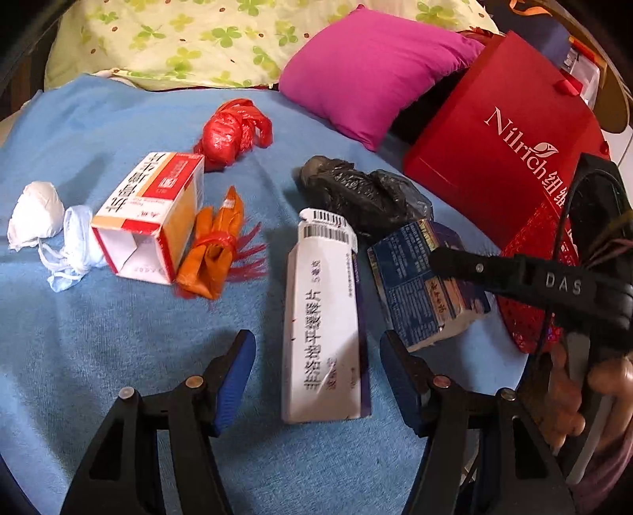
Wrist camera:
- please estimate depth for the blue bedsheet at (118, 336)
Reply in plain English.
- The blue bedsheet at (118, 336) lies at roughly 10.5 centimeters from the camera.
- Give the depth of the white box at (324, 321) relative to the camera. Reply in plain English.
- Looking through the camera, the white box at (324, 321) is about 11.8 centimeters away.
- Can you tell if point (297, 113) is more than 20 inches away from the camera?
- no
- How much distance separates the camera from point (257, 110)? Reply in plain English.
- The camera is separated from point (257, 110) by 21.0 centimeters.
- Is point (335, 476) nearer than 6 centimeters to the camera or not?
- no
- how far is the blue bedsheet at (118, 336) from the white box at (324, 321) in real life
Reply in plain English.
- A straight line from the white box at (324, 321) to the blue bedsheet at (118, 336) would be 12.2 centimeters long.
